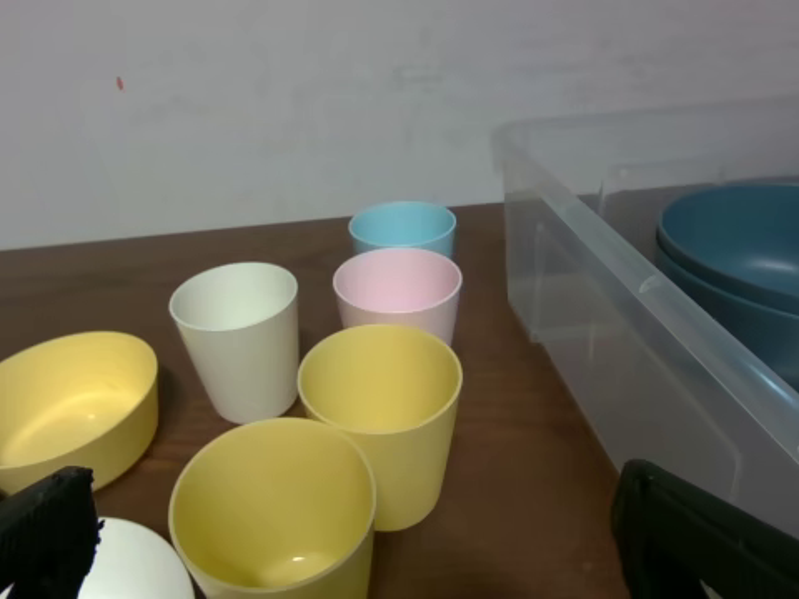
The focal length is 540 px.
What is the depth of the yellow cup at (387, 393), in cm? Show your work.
Real size ≈ 9.0 cm
Edge pixels: (350, 328), (441, 485)
Apparent size = √((441 − 350)² + (485 − 328)²) = 181 px
Distance from the camera = focal length × real size / apparent size = 540 × 9.0 / 181 = 26.9 cm
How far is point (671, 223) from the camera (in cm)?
38.1
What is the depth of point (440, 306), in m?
0.298
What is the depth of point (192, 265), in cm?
54.8
